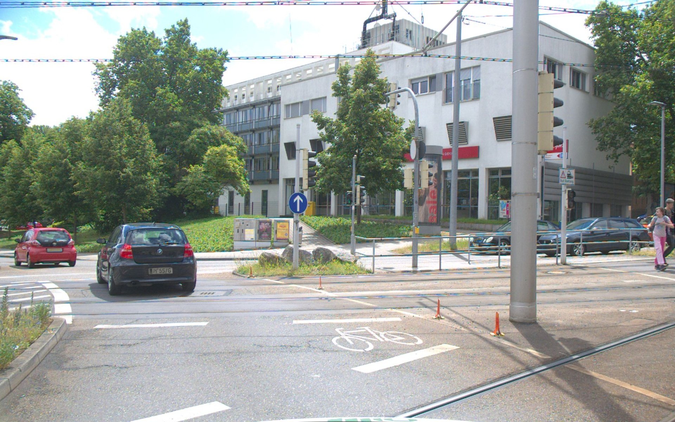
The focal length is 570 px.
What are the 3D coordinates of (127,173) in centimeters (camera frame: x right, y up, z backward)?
(-1298, 193, -3418)

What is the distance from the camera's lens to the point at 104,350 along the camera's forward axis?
23.2 feet

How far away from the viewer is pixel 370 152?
32.5m

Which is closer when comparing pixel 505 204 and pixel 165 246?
pixel 165 246

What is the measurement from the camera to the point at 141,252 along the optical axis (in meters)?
11.0

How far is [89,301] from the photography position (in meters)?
11.5

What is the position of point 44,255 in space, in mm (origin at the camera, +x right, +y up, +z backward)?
(-10780, -1650, -20473)

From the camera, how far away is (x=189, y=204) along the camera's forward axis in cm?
5317

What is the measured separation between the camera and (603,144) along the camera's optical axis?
3820cm

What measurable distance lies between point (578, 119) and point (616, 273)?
2792 centimetres

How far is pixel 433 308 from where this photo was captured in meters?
9.80

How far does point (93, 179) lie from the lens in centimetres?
3456

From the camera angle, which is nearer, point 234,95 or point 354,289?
point 354,289

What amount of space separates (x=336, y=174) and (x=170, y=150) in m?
23.9

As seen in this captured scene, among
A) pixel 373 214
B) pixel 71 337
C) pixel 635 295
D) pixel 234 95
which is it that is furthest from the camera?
pixel 234 95

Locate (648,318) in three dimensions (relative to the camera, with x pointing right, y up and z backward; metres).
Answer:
(4.54, -1.57, -8.43)

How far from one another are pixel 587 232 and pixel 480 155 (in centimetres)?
1736

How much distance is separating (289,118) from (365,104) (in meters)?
22.2

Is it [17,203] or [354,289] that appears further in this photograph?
[17,203]

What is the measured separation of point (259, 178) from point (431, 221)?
136ft

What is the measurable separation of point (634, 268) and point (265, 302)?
10631 mm

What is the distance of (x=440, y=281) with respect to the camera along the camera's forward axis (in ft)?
44.7

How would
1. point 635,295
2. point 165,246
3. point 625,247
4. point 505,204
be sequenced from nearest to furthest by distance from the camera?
point 635,295 < point 165,246 < point 625,247 < point 505,204
